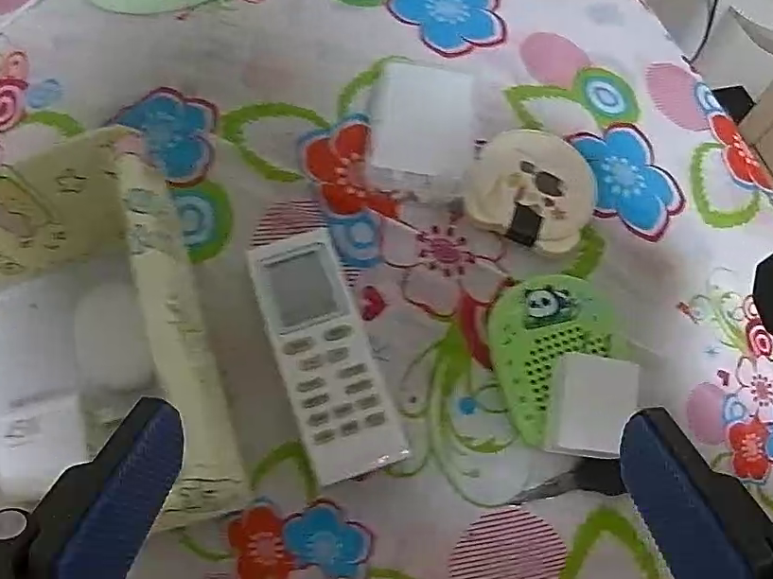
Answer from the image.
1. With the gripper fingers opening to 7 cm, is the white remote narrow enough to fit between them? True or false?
True
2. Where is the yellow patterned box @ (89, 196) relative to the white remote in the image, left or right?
left
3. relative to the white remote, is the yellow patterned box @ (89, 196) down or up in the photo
up
